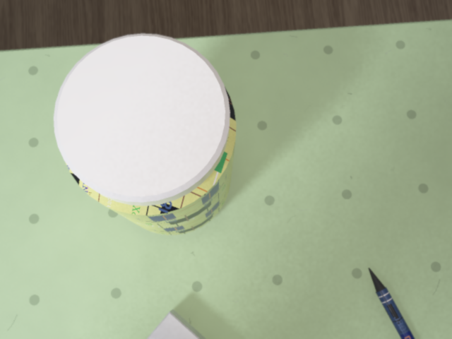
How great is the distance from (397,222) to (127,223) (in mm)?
182

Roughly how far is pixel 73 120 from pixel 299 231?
0.186 metres

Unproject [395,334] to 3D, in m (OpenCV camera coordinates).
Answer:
(0.109, 0.107, 0.329)

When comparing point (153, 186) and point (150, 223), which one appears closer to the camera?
point (153, 186)

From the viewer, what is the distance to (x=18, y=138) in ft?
1.154

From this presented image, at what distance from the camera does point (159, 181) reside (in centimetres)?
20.1

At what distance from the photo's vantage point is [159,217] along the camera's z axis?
22.9 centimetres

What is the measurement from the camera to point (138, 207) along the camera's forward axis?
21.6 centimetres

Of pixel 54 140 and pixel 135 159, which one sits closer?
pixel 135 159

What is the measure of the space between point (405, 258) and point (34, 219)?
9.80 inches

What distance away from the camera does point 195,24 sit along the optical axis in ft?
4.265

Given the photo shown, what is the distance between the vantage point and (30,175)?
1.138ft

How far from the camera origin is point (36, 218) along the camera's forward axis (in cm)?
34.1

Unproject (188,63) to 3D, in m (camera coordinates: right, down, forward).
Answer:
(-0.016, -0.044, 0.210)

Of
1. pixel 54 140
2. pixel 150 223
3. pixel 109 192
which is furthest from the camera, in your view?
pixel 54 140

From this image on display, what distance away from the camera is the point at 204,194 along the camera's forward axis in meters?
0.221

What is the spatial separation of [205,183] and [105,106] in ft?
0.171
